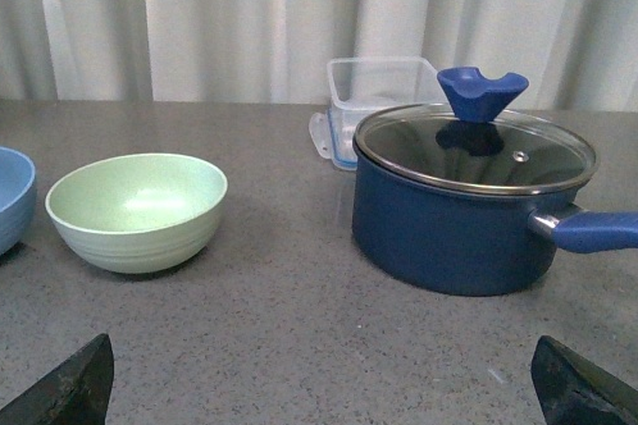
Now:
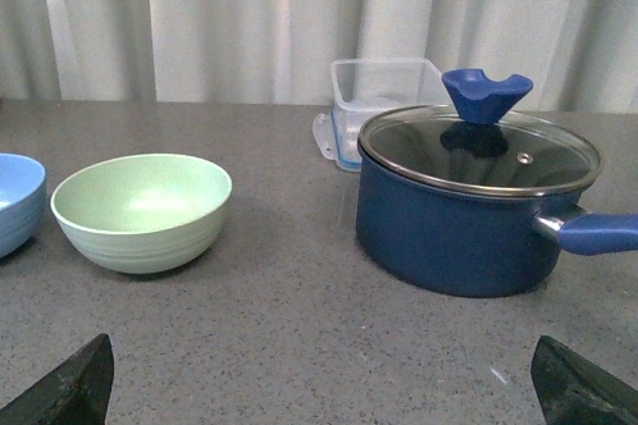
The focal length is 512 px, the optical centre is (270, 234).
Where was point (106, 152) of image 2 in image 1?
[103, 152]
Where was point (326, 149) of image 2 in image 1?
[322, 148]
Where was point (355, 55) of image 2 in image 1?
[352, 54]
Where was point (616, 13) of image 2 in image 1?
[613, 11]
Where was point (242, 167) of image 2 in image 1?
[238, 166]
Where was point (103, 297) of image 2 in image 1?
[98, 297]
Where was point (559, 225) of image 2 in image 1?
[554, 224]
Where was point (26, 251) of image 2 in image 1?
[21, 251]
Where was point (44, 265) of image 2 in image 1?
[39, 265]
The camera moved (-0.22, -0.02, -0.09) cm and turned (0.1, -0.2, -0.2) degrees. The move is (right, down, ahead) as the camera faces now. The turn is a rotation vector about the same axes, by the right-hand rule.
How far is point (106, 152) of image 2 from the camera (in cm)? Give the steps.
Match in image 1: (103, 152)
Lens distortion: small
With the camera's turn undone = (103, 152) rotated by (-0.1, 0.2, 0.2) degrees = (105, 152)
Disparity in x = 105 - 106 = -1 px, too small to triangulate
Depth by eye ≈ 61.5 cm
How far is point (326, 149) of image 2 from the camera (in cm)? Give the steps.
Match in image 1: (322, 148)
Lens distortion: small
With the camera's turn undone = (322, 148) rotated by (-0.1, 0.2, 0.2) degrees = (324, 149)
Disparity in x = 324 - 326 = -2 px, too small to triangulate
Depth by eye ≈ 61.3 cm
